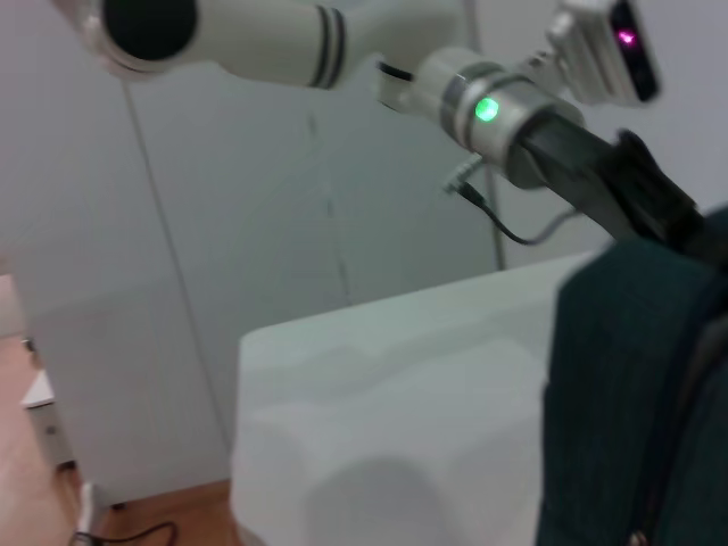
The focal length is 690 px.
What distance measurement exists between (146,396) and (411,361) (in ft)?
3.946

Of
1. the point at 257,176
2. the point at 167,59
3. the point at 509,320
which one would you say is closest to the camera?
the point at 167,59

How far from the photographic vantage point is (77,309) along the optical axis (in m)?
1.604

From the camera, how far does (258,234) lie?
1.580 m

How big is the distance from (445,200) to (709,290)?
1360mm

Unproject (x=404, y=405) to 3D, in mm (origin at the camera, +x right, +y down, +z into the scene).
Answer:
(27, 109, 572)

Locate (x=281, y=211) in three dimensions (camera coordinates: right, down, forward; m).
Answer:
(-0.205, -0.145, 1.567)

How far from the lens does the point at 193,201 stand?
154.6 centimetres

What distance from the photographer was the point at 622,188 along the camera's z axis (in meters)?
0.316

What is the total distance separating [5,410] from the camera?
2.431 metres

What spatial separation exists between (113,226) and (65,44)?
38.8 centimetres

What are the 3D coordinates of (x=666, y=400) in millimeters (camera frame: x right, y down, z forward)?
(94, 40, 221)

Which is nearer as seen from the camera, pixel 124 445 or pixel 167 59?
pixel 167 59

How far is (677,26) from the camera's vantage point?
0.758 metres

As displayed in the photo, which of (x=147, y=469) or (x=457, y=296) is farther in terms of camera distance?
(x=147, y=469)

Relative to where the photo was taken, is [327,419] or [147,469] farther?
[147,469]

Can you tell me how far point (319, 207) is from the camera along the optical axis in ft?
5.146

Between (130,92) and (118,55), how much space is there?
1107 mm

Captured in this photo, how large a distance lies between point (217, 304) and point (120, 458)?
484mm

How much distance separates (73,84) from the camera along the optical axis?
4.760 feet

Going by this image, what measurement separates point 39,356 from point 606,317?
1660mm

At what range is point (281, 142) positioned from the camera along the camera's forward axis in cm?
151.7

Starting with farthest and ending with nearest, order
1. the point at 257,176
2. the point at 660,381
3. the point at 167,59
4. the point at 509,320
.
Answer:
the point at 257,176 → the point at 509,320 → the point at 167,59 → the point at 660,381
